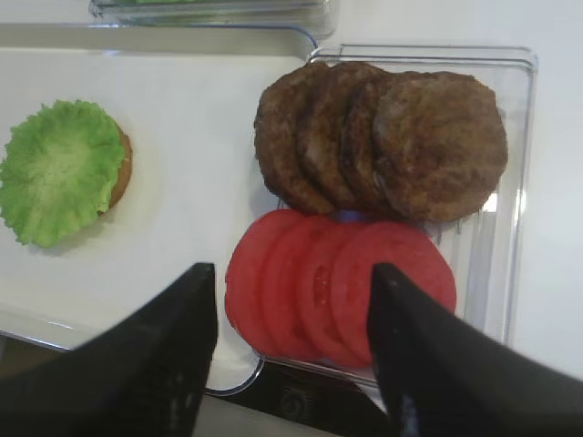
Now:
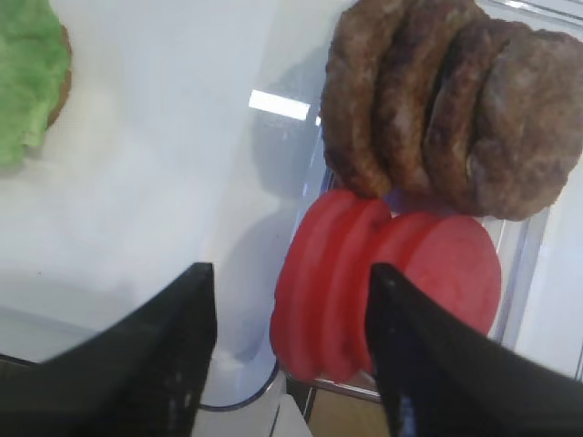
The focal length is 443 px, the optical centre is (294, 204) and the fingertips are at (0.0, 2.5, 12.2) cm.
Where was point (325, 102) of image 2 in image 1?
[256, 147]
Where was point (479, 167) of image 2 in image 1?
[381, 178]
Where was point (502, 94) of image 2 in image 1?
[382, 123]
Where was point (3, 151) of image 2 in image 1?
[85, 217]
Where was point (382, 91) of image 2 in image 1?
[297, 135]
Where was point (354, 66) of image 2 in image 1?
[268, 121]
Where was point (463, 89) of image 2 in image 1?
[353, 124]
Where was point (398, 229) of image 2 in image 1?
[332, 235]
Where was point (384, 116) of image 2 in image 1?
[301, 152]
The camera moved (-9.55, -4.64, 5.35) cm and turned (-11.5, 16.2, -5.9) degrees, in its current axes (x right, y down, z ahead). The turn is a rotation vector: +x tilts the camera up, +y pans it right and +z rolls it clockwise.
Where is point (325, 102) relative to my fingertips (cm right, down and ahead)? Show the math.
Same point in image 1: (256, 147)
Lens distortion: small
Corrected for the turn = (256, 147) rotated by (11.5, -16.2, 5.9) degrees = (129, 34)
Shift in x = 129 - 325 = -196 px
Pixels from centre = 129 - 294 = -165 px
Depth = (focal length · move right - pixels from centre · move ahead) / shift = (443 · (-9.55) - (-165) · 5.35) / (-196) = (-4230.65 - (-882.75)) / (-196) = -3347.9 / (-196) = 17.1 cm
Right of the camera = (x - centre x) · depth / focal length = (325 - 294) · 17.1 / 443 = 1.2 cm
Down from the camera = (y - centre y) · depth / focal length = (102 - 204) · 17.1 / 443 = -3.9 cm
Offset = (right, down, depth) - fingertips = (1.2, -3.9, 17.1) - (0.0, 2.5, 12.2) = (1.2, -6.4, 4.9) cm
If I closed now, would that point be between the fingertips? no
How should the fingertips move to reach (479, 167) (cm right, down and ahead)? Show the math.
Same point in image 1: (381, 178)
Lens distortion: small
Corrected for the turn = (381, 178) rotated by (11.5, -16.2, 5.9) degrees = (262, 90)
Shift in x = 262 - 479 = -217 px
Pixels from centre = 262 - 294 = -32 px
Depth = (focal length · move right - pixels from centre · move ahead) / shift = (443 · (-9.55) - (-32) · 5.35) / (-217) = (-4230.65 - (-171.2)) / (-217) = -4059.45 / (-217) = 18.7 cm
Right of the camera = (x - centre x) · depth / focal length = (479 - 294) · 18.7 / 443 = 7.8 cm
Down from the camera = (y - centre y) · depth / focal length = (167 - 204) · 18.7 / 443 = -1.6 cm
Offset = (right, down, depth) - fingertips = (7.8, -1.6, 18.7) - (0.0, 2.5, 12.2) = (7.8, -4.1, 6.5) cm
If I closed now, would that point be between the fingertips? no
